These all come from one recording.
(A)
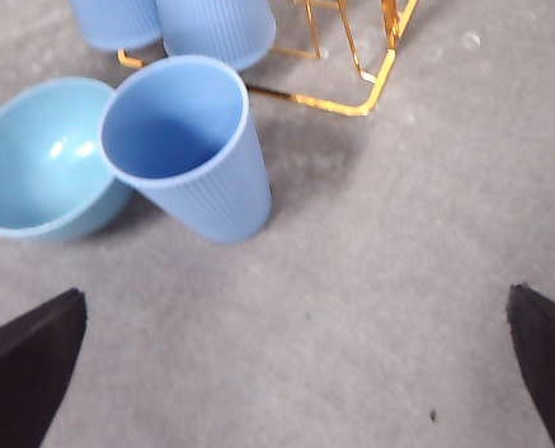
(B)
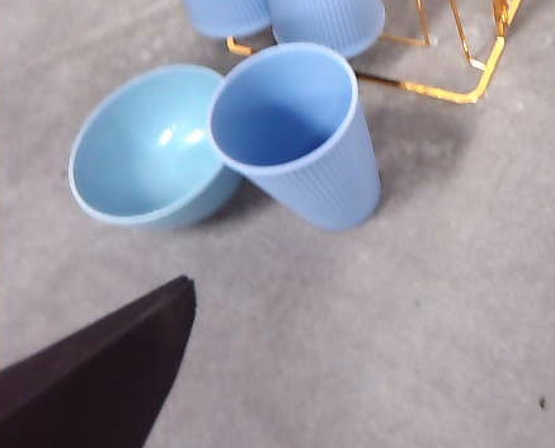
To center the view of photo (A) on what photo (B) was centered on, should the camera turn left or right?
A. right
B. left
B.
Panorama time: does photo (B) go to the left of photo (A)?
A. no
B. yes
B.
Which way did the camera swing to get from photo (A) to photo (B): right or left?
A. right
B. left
B.
